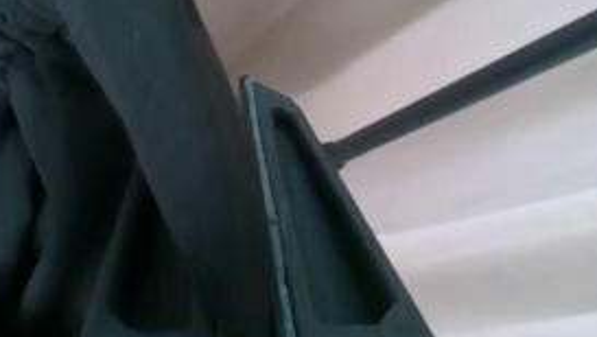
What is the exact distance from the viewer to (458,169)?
0.88m

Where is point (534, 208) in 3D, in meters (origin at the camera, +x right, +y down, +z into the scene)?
(0.258, 0.044, 0.843)

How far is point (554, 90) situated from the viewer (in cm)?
74.0

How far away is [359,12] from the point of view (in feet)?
2.76

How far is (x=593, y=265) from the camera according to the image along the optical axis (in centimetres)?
83.7

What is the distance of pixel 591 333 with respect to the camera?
902 millimetres

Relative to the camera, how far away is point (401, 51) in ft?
2.74

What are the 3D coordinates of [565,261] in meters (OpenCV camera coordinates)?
(0.295, 0.104, 0.858)

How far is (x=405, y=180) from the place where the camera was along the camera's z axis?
37.56 inches

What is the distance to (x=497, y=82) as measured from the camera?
46.8cm

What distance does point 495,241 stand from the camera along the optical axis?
913 millimetres

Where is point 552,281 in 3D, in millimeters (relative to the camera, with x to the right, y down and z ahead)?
(291, 131, 891)
